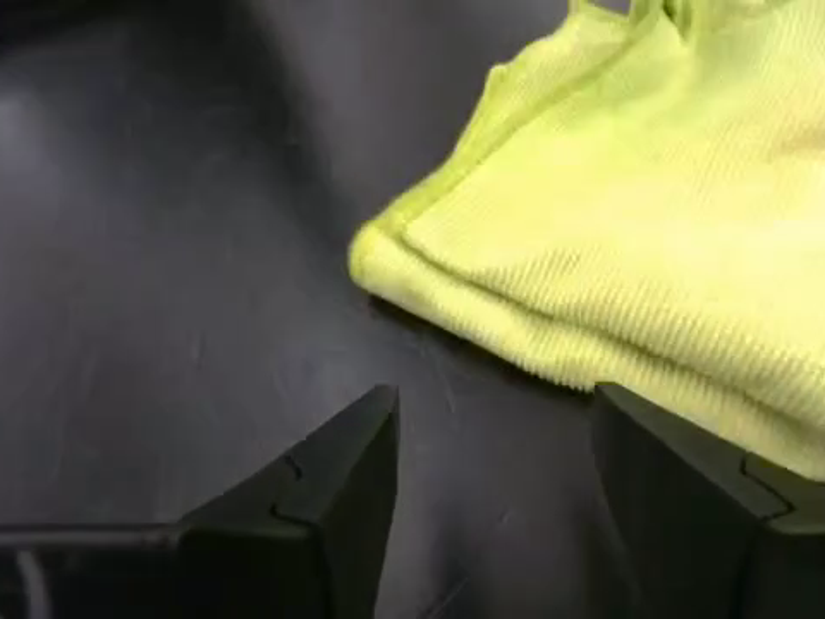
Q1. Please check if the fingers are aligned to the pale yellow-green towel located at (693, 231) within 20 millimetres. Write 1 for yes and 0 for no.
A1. 0

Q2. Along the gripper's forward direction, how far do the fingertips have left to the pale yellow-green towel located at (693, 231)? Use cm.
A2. 2.9 centimetres.

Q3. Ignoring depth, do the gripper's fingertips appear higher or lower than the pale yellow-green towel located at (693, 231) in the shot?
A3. Lower.

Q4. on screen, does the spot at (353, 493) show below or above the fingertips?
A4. Below.

